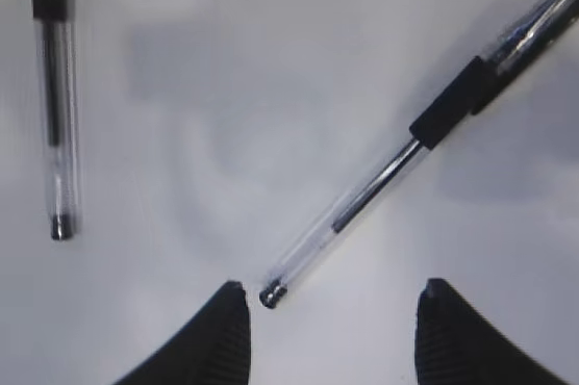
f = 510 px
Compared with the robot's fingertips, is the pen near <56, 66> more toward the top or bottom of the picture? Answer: top
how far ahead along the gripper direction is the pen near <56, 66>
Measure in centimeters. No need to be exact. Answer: 10
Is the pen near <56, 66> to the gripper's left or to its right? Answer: left
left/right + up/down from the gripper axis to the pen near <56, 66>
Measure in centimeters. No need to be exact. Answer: left by 10 and up by 3
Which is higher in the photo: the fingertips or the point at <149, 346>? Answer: the fingertips
